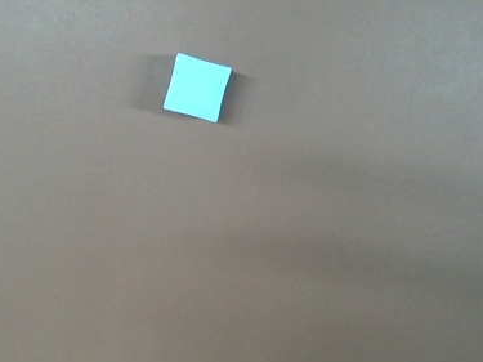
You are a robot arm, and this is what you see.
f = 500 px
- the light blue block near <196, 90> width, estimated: 2.2 in
